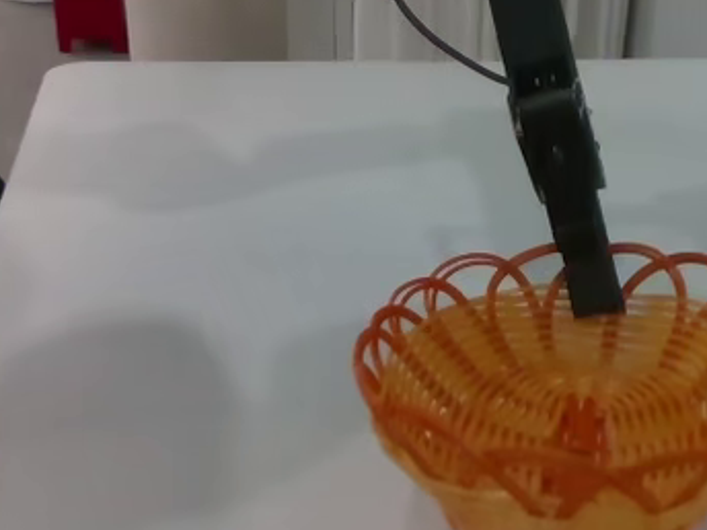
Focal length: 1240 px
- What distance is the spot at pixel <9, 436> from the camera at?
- 45 centimeters
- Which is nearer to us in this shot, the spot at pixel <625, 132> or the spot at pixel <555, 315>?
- the spot at pixel <555, 315>
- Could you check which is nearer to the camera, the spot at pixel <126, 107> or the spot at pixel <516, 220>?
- the spot at pixel <516, 220>
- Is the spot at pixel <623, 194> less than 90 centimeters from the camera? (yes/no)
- yes
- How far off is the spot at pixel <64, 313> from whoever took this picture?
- 54 centimeters
